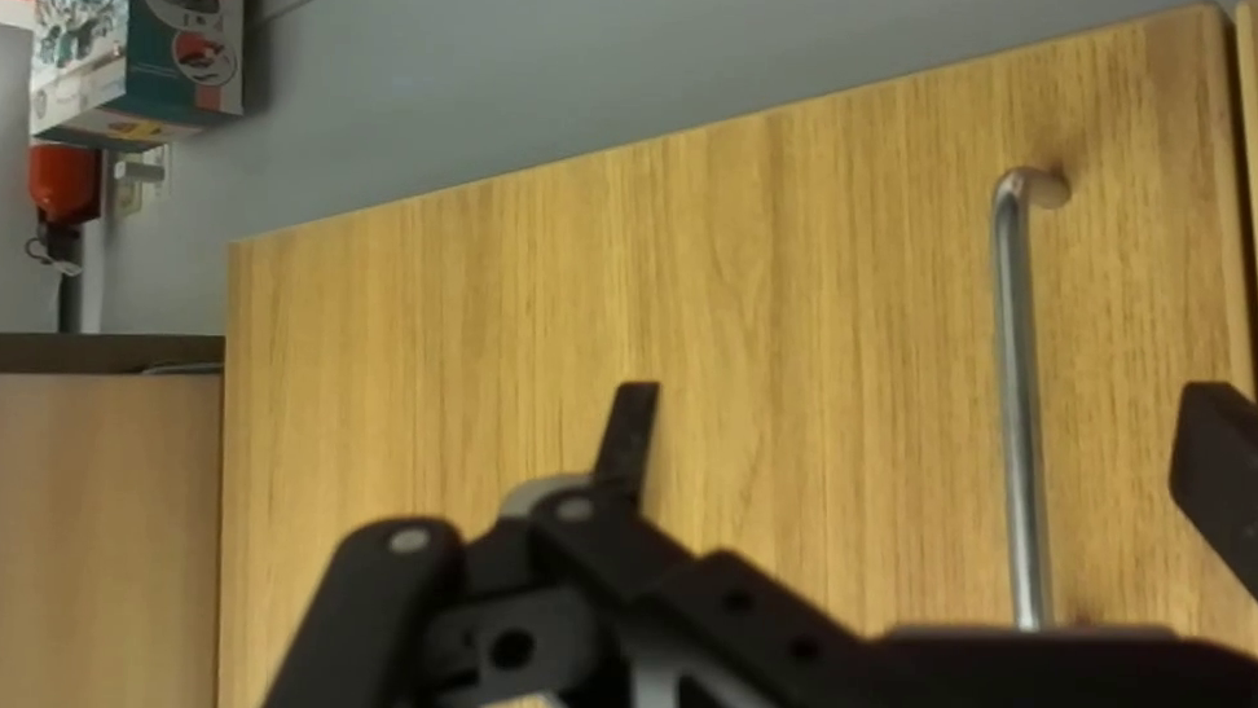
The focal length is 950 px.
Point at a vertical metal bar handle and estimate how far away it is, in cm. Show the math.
Pixel: (1020, 399)
Opposite edges: (1013, 602), (1032, 167)
Size in pixels = sqrt((1032 - 1013)^2 + (602 - 167)^2) = 435 px
Actual size ≈ 9.4 cm
Distance = focal length * actual size / size in pixels = 950 * 9.4 / 435 = 20.5 cm
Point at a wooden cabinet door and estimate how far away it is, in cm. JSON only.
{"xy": [737, 321], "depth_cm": 28.4}
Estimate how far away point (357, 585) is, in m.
0.101
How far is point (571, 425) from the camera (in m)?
0.326
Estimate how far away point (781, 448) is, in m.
0.273
